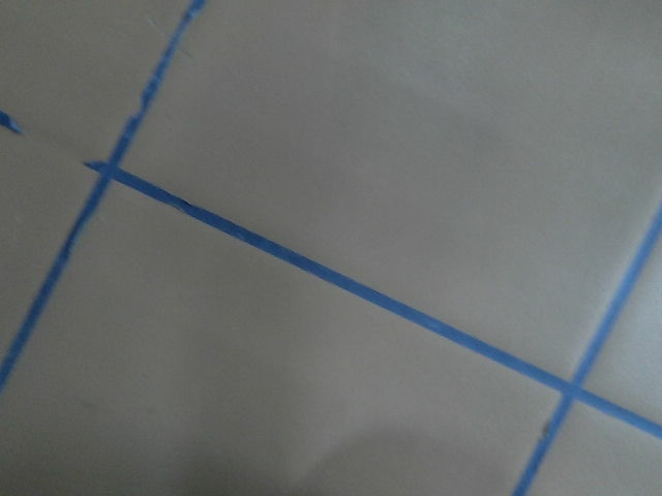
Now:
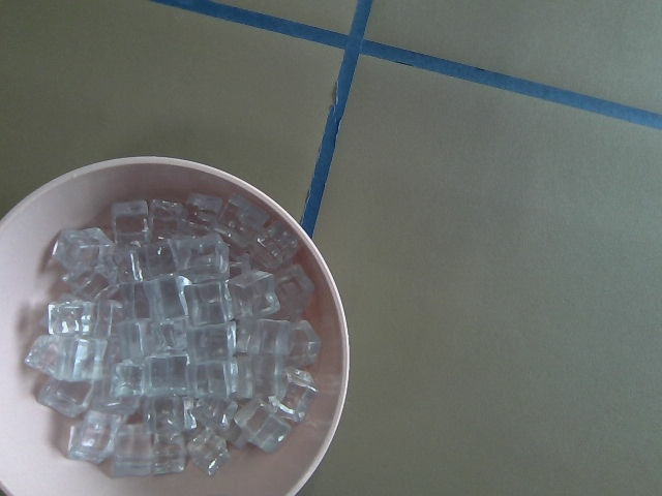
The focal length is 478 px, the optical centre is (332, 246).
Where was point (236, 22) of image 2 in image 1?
[480, 356]
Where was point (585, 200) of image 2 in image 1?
out of view
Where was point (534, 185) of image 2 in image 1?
out of view
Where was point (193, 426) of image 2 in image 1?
out of view
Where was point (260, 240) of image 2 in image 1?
out of view
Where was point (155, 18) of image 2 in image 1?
[410, 337]
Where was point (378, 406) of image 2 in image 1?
out of view
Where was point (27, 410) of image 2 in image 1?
out of view
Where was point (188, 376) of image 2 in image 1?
out of view
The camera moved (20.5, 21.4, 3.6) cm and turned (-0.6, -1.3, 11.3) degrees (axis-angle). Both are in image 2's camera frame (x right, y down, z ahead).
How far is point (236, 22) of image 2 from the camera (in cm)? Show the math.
In image 1: (480, 356)
Lens distortion: small
With the camera's turn undone = (480, 356) rotated by (0.6, 1.3, -11.3) degrees = (510, 319)
Disparity in y = 319 − 22 = 297 px
Pixels from centre = 319 − 246 = 73 px
Depth = (focal length × move down − pixels from centre × move ahead) / disparity = (478 × 21.4 − 73 × 3.6) / 297 = (10229.2 − 262.8) / 297 = 9966.4 / 297 = 33.6 cm
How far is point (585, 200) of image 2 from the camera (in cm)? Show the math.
In image 1: out of view, so can't triangulate
Depth ≈ 33.4 cm
